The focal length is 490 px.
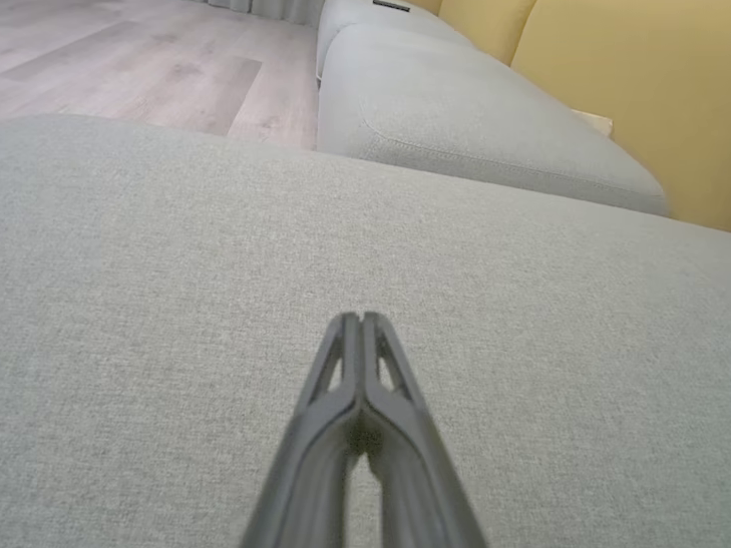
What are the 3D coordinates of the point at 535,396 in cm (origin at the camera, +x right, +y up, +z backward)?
(9.0, -6.5, -25.9)

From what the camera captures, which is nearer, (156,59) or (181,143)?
(181,143)

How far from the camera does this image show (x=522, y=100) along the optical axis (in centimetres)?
97.6

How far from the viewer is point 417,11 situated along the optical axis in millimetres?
2153

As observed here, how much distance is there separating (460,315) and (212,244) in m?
0.159

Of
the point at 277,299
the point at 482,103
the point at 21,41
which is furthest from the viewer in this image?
the point at 21,41

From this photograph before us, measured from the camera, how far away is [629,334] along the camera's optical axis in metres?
0.318

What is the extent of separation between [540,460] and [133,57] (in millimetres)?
2196

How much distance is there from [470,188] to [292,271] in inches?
10.22

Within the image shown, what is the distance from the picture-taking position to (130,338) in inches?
9.12

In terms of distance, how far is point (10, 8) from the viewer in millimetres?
2169

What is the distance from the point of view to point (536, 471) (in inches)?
8.85

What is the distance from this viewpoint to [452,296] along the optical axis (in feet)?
1.018

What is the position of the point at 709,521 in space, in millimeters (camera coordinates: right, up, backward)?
(164, -118, -226)

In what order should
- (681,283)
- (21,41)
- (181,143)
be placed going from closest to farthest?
(681,283) < (181,143) < (21,41)

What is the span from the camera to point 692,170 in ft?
2.734

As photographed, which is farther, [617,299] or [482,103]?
[482,103]

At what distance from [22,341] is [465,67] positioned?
1.124 m

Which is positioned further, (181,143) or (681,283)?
(181,143)

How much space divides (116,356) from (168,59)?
214.4cm

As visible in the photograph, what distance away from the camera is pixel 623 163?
2.755ft

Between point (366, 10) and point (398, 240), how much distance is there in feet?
5.649

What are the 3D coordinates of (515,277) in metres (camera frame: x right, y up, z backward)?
(0.105, -0.002, -0.345)
